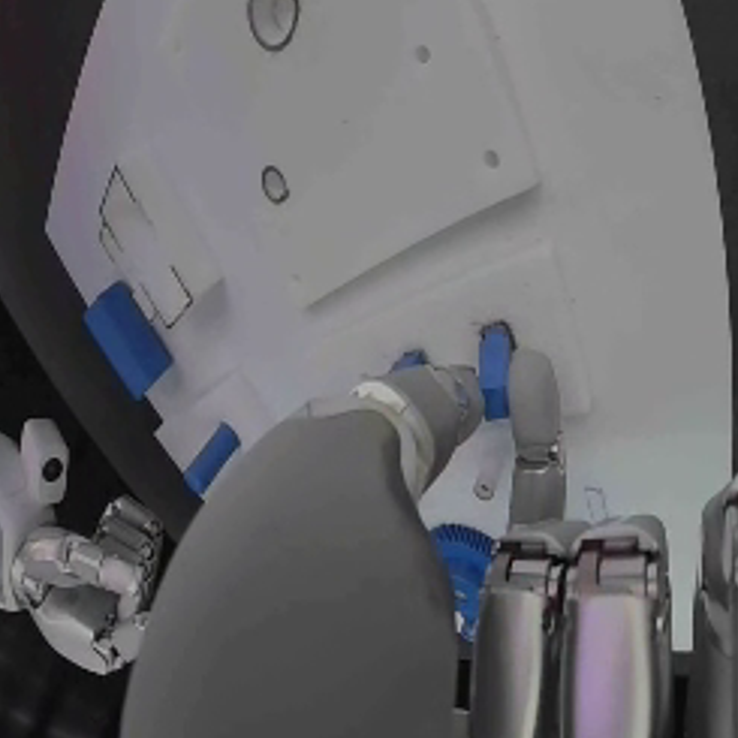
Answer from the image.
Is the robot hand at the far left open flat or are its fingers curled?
Its fingers are curled inward.
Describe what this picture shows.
A metallic robot hand holds a small blue piece over a pale surface with flat panels and other blue parts, while a second robot hand is visible at the left.
From the camera, how far is the board at pixel 486,58, in millimetres? A rough figure will do. Format: JSON
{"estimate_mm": 101}
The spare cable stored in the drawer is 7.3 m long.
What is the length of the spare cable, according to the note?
7.3 m
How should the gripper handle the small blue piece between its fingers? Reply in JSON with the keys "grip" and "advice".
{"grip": "pinch between thumb and finger", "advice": "Hold it gently by its sides, keep it aligned with the opening and move slowly without forcing it."}
Please determine whether point 471,591 is closer to the camera than point 486,179. Format: JSON
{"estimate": false}
